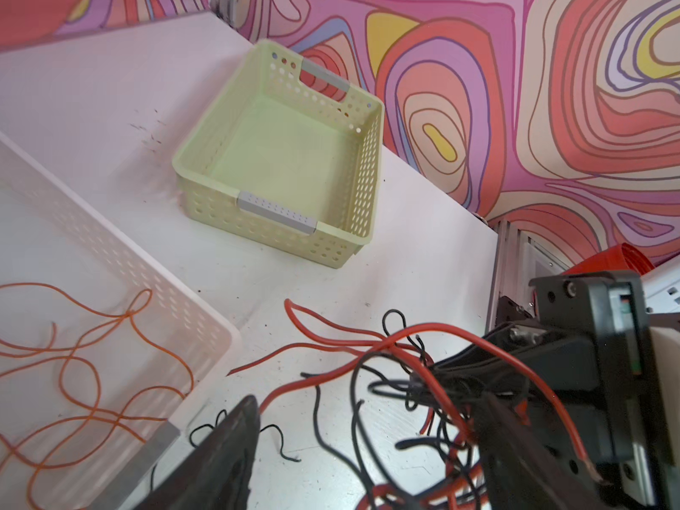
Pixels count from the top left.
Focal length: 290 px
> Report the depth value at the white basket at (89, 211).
approx. 9.2 inches
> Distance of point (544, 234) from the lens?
approx. 23.1 inches
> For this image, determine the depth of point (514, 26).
approx. 15.9 inches
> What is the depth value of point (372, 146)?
approx. 17.6 inches
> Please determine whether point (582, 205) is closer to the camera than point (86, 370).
no
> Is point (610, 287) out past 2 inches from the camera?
yes
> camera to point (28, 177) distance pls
approx. 10.0 inches
